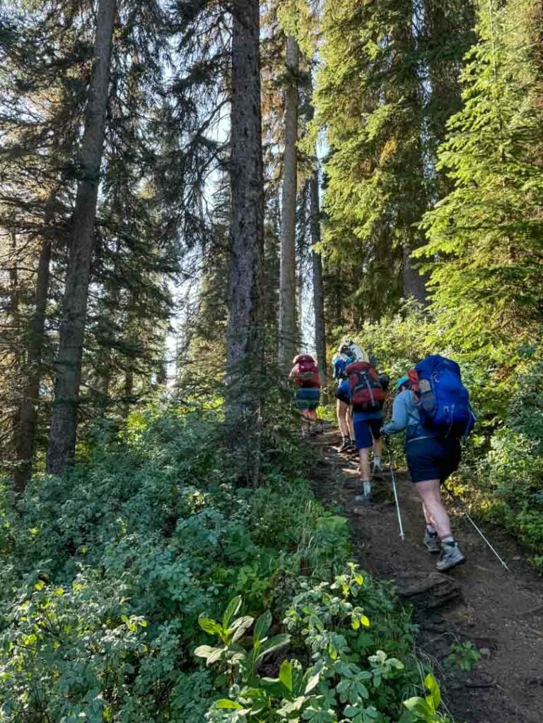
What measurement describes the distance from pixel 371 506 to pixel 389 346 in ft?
12.8

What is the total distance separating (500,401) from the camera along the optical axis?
582 centimetres

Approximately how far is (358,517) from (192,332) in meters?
10.6

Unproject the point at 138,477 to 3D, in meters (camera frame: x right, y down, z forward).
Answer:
(-1.49, 1.31, 4.94)

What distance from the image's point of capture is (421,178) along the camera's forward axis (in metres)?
9.95

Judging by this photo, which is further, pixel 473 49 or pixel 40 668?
pixel 473 49

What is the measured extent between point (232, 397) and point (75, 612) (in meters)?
2.68

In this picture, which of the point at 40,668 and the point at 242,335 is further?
the point at 242,335

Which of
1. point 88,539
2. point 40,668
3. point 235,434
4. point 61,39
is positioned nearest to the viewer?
point 40,668

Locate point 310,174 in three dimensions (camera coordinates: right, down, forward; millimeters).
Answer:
(1259, -6108, 14359)

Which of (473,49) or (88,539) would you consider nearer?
(88,539)

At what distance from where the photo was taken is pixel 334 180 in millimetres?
11336

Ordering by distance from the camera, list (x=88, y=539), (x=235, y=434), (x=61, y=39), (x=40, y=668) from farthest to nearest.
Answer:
(x=61, y=39)
(x=235, y=434)
(x=88, y=539)
(x=40, y=668)

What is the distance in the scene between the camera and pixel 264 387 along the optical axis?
500 cm

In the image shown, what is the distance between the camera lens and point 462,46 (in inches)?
373

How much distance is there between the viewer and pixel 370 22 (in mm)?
10281

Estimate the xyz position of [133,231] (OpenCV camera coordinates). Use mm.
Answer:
(-2975, -2792, 9461)

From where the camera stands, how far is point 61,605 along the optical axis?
2.84 metres

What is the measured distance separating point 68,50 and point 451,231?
28.2 feet

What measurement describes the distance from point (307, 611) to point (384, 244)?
448 inches

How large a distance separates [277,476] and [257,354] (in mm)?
1406

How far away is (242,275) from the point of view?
20.0ft

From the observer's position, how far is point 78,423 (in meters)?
9.08
